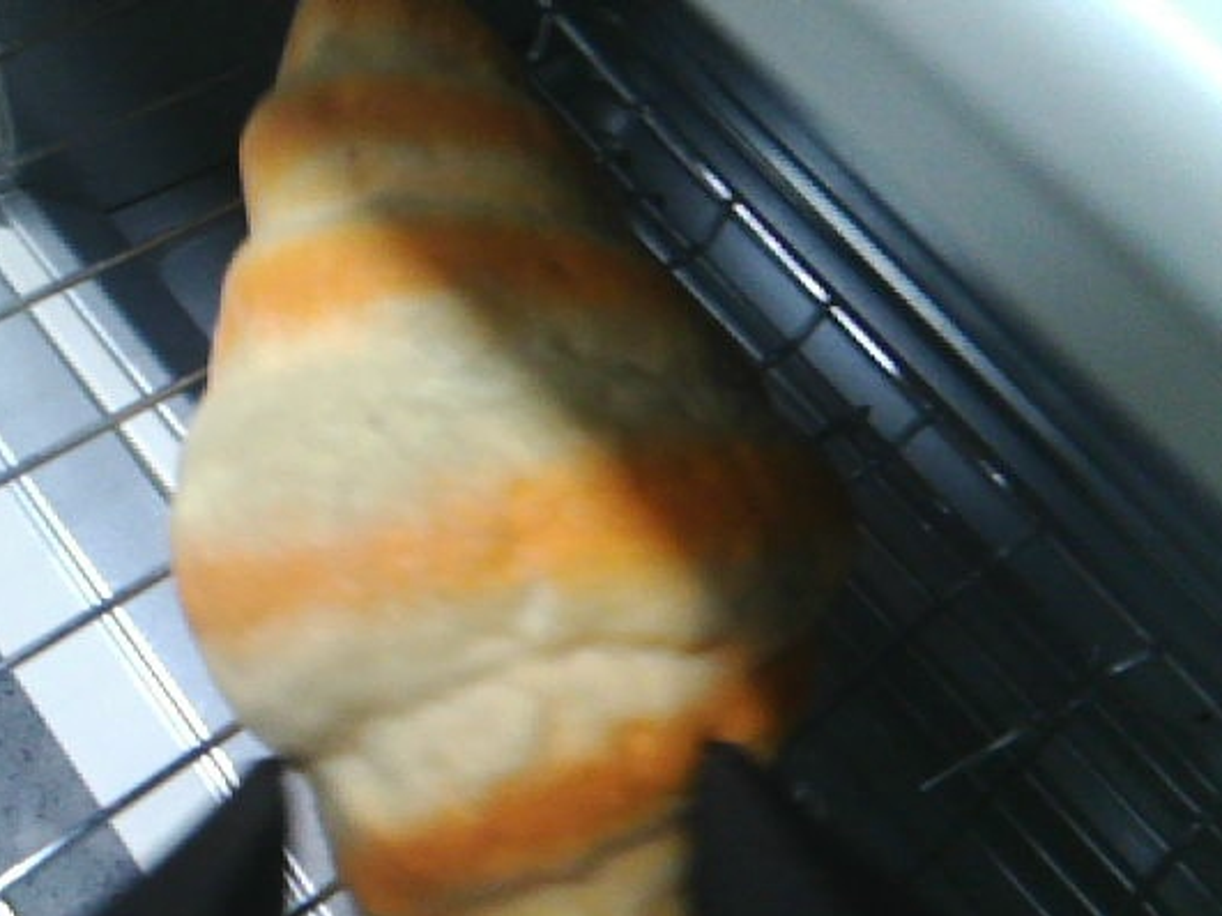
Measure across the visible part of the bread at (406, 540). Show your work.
Real size ≈ 7.1 cm
Endpoints: (179, 498), (817, 616)
Size in pixels = √((817 - 179)² + (616 - 498)²) = 649 px
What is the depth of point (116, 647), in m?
0.178
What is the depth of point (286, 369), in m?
0.123
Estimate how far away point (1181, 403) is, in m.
0.105
